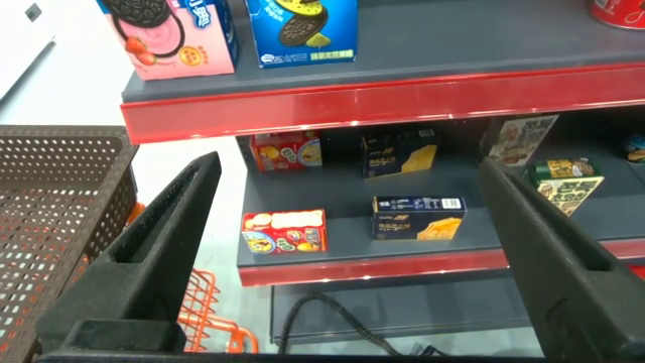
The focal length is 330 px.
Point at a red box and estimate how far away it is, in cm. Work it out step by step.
Pixel: (284, 230)
Endpoints: (243, 234), (325, 230)
Apparent size = √((325 − 243)² + (234 − 230)²) = 82 px
True size ≈ 16.6 cm
Distance = focal length × true size ÷ apparent size = 330 × 16.6 ÷ 82 = 66.8 cm
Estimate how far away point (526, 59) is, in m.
0.31
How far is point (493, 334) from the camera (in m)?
1.02
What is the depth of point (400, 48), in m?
0.33
